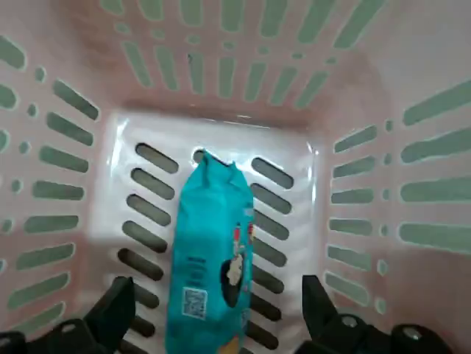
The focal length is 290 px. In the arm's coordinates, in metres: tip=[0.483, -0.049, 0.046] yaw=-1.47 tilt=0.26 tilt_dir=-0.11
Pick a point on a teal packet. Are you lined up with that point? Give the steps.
Teal packet: at (210, 259)
Spot straight below the gripper: (220, 278)
Gap right in the image ≈ -0.006 m
Gap up in the image ≈ 0.012 m
Image right, in the arm's axes = (cos(yaw), sin(yaw)) = (cos(-1.47), sin(-1.47)) = (0.101, -0.995)
Image up, in the arm's axes = (-sin(yaw), cos(yaw)) = (0.995, 0.101)
Move = gap right × image right + gap up × image up = -0.006 × (0.101, -0.995) + 0.012 × (0.995, 0.101) = (0.011, 0.007) m
Target = tip + move = (0.483, -0.049) + (0.011, 0.007) = (0.494, -0.042) m
Length of the move = √(0.011² + 0.007²) = 0.013 m
Lined up (within 0.02 m)? 0.013 < 0.02, so yes
